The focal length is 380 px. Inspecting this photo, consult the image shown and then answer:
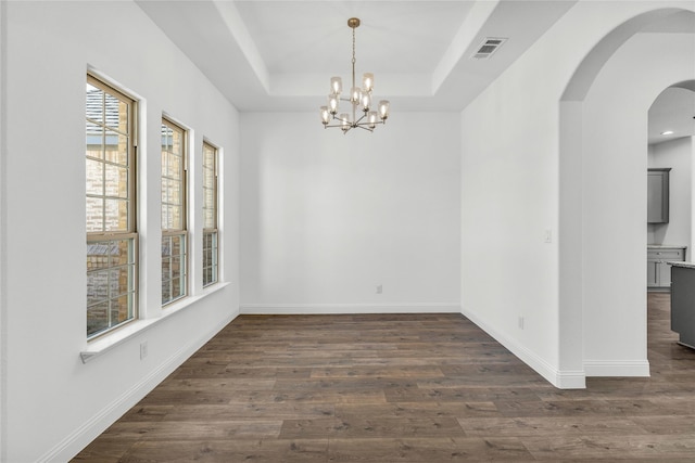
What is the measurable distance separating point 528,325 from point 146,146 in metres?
3.69

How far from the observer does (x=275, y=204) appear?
226 inches

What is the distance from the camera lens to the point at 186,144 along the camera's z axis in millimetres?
3971

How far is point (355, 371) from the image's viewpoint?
3.46m

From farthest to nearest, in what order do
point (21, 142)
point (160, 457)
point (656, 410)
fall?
point (656, 410) > point (160, 457) > point (21, 142)

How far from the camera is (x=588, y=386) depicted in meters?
3.10

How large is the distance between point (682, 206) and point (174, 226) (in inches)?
351

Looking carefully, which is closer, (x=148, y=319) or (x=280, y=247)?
(x=148, y=319)

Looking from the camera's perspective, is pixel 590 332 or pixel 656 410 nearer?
pixel 656 410

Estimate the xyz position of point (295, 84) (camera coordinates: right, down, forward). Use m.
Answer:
(-0.68, -1.93, 5.04)

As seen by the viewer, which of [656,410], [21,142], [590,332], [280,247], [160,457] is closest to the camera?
[21,142]

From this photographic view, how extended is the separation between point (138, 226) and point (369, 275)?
3477 millimetres

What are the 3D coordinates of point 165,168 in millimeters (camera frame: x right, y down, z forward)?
(-1701, -589, 3598)

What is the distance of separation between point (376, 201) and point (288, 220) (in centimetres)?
135

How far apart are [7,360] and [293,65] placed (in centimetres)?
412

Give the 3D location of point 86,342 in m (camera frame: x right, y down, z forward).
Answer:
(-1.57, 0.67, 2.31)

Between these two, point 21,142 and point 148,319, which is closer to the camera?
point 21,142

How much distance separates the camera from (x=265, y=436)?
2.39m

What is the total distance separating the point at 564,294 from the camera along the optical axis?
3.11 metres

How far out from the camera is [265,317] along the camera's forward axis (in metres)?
5.56

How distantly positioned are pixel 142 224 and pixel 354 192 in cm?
329

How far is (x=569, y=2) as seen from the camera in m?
2.83

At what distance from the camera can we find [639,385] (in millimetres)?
3094
